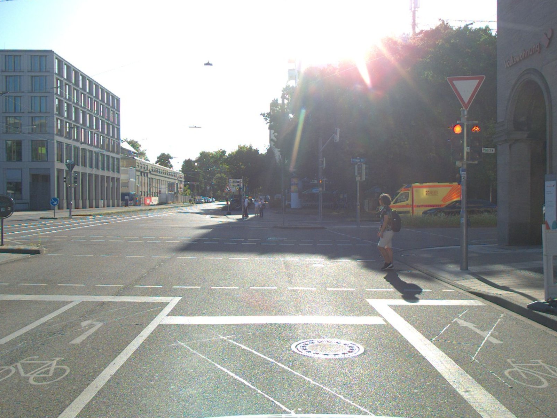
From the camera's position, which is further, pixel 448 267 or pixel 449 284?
pixel 448 267

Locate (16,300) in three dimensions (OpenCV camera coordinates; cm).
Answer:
(-411, 136, 887)

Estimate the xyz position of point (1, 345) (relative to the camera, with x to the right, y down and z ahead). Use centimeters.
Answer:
(-300, 141, 612)

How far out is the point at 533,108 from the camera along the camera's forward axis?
1738 centimetres

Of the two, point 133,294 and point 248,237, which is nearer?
point 133,294

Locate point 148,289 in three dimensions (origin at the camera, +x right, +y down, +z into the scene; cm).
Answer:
(-231, 137, 1003)

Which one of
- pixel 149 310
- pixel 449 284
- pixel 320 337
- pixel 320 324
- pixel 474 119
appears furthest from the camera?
pixel 474 119

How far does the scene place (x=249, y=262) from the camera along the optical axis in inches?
576

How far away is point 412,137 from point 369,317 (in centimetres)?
4008

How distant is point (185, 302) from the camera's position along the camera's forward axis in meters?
8.75

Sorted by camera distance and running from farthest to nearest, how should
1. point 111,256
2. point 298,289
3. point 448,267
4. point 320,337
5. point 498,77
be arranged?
point 498,77 → point 111,256 → point 448,267 → point 298,289 → point 320,337

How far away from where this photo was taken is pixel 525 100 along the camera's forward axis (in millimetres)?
17282

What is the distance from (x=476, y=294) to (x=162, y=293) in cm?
540

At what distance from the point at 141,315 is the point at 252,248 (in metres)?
10.6

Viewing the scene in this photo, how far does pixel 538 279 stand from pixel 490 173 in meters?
35.7

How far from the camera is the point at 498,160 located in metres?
18.3

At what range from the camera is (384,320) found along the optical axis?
747 centimetres

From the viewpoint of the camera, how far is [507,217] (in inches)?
704

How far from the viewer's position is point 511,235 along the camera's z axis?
17672 millimetres

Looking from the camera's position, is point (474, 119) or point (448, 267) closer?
point (448, 267)

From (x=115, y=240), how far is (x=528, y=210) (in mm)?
14446

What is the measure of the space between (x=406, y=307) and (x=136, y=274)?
6.00 m

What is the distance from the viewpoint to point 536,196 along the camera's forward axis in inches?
704
